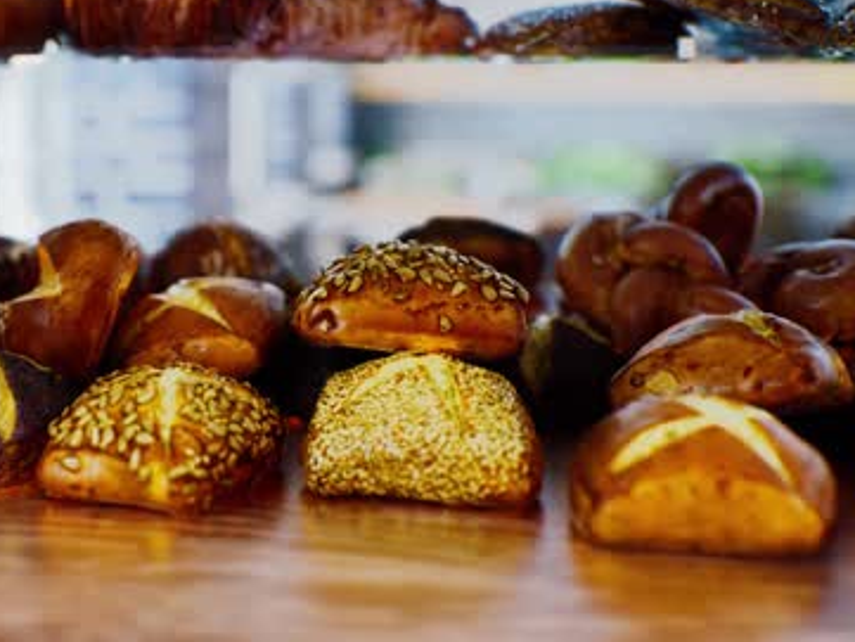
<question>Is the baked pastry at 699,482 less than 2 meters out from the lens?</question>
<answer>yes</answer>
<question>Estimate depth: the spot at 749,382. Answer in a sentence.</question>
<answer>The image puts the spot at 749,382 at a depth of 0.731 meters.</answer>
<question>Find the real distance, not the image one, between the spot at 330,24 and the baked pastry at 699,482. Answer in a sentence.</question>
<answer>The 3D distance between the spot at 330,24 and the baked pastry at 699,482 comes to 0.368 meters.</answer>
